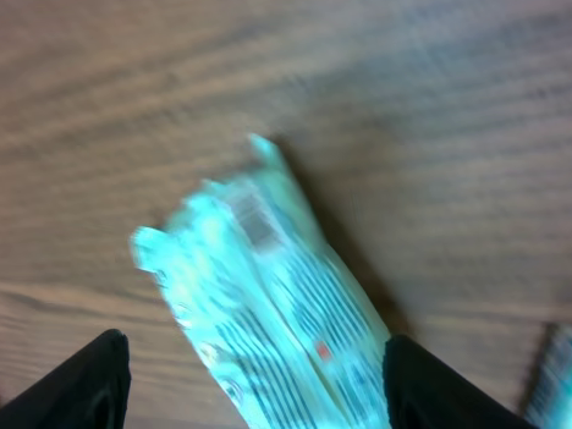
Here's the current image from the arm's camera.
What's the left-right separation from the fingertips to the small barcode?
left 0.6 centimeters
Need the left-right offset of the green packet at <279, 320> wrt the fingertips.
right 0.5 centimeters
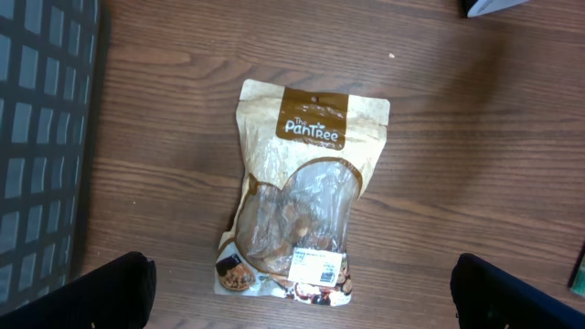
What's the left-right separation from the fingertips to the white barcode label?
1: right 2.0 centimeters
2: left 2.0 centimeters
1
Need the left-right offset of the brown snack bag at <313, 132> wrt the fingertips.
right 1.8 centimeters
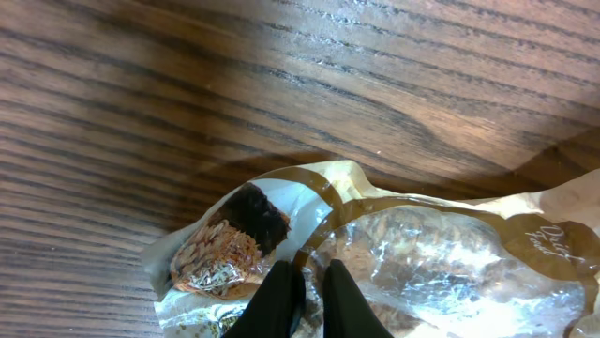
What's the left-right separation from the fingertips to the packet?
1: right 5.7 centimeters
2: left 5.7 centimeters
1
